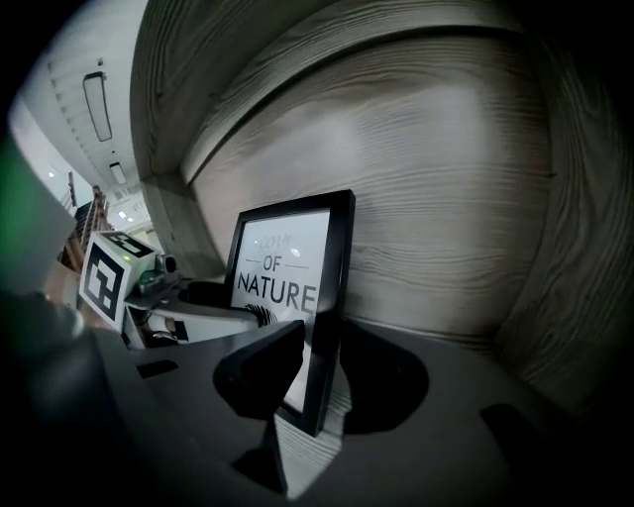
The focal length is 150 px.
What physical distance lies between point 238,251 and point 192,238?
0.333m

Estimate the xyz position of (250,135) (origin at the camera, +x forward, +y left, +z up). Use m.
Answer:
(0.149, 0.085, 0.144)

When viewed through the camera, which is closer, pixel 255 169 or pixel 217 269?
pixel 255 169

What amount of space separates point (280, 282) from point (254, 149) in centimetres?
16.5

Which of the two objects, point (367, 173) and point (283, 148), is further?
point (283, 148)

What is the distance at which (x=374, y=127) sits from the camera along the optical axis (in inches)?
3.54

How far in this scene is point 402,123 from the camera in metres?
0.079

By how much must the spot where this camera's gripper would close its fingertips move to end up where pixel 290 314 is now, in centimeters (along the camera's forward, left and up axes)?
(0.7, 1.5, 0.2)

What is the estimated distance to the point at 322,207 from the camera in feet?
0.368

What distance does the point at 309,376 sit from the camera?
0.095m

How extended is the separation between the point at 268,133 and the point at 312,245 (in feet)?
0.454

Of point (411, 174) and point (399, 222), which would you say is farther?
point (399, 222)

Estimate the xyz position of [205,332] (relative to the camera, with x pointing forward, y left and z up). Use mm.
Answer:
(96, 92, -66)

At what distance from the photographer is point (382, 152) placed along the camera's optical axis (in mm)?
97

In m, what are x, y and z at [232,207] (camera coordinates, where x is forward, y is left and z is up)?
(0.242, 0.155, 0.078)

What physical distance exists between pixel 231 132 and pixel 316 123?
0.454ft

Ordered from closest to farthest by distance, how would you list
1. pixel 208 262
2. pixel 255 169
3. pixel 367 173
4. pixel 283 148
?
pixel 367 173, pixel 283 148, pixel 255 169, pixel 208 262

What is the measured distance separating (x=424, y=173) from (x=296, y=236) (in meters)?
0.109

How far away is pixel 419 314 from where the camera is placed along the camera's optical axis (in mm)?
141

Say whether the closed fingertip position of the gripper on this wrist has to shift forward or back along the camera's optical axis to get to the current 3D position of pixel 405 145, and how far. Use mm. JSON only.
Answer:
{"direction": "back", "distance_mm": 21}

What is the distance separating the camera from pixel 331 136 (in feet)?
0.360

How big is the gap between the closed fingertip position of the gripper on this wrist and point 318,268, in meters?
0.041

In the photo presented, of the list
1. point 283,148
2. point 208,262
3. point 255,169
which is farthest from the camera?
point 208,262

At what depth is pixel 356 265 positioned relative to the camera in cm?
16.0

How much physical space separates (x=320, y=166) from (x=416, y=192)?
3.39 inches

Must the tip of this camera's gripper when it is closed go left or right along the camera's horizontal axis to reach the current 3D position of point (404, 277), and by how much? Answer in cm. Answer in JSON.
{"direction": "right", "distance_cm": 9.2}

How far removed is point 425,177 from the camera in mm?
89
